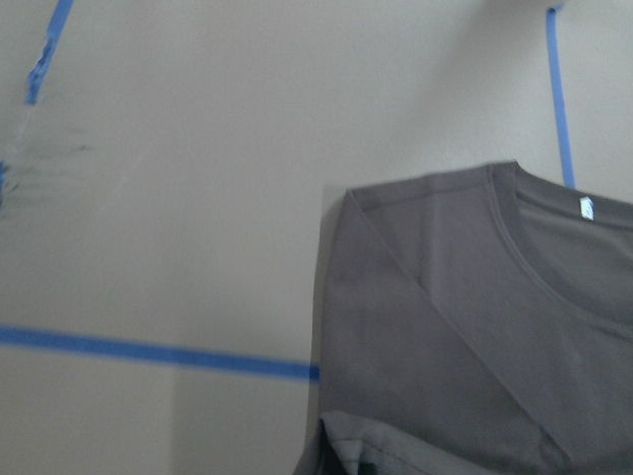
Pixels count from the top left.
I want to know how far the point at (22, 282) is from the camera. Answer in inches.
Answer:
about 10.7 in
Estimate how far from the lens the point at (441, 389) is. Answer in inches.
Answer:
about 11.5 in
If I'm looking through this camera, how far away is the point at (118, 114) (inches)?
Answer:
about 12.6 in
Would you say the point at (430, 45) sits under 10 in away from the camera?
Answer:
no
